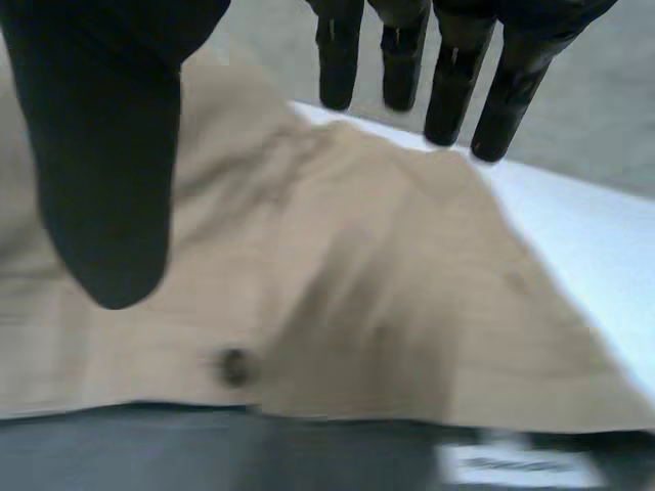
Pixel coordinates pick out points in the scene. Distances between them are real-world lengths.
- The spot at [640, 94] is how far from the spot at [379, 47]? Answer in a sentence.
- I get 40.9 centimeters.
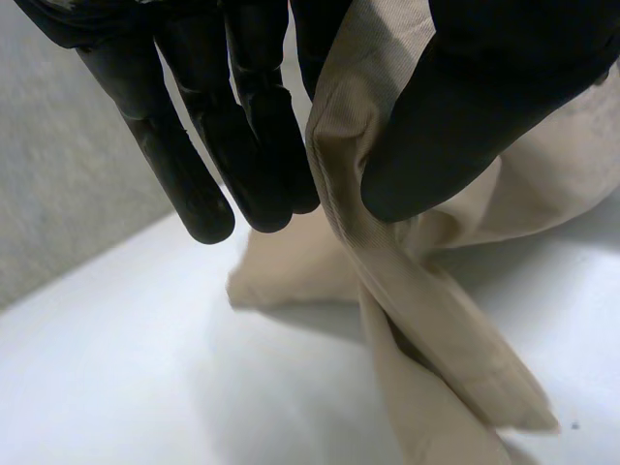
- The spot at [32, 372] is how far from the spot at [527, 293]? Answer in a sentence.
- I get 61.6 centimeters.
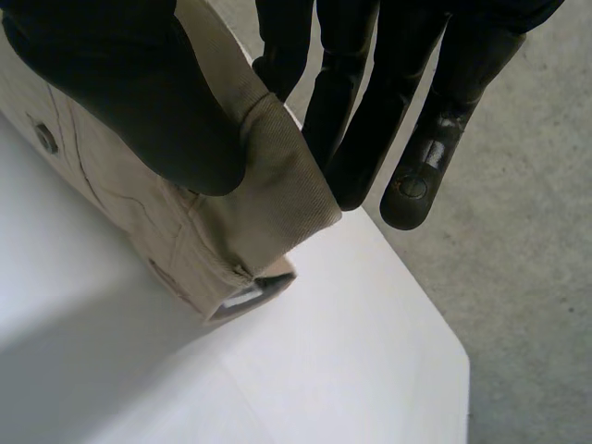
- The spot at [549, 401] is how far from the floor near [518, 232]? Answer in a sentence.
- I get 35.5 centimeters.
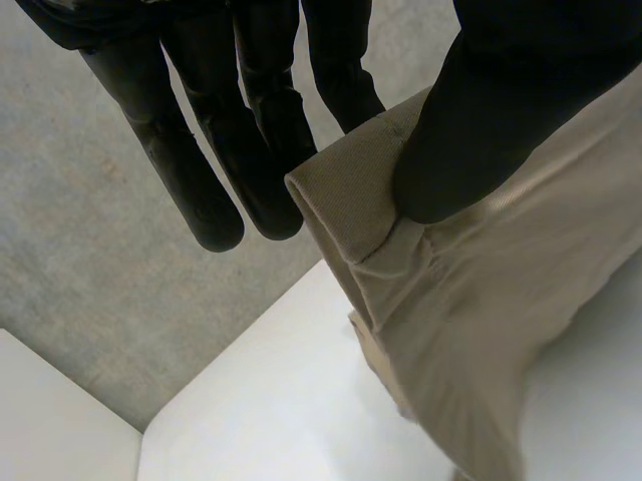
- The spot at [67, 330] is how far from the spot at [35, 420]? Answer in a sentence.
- I get 18.0 centimeters.
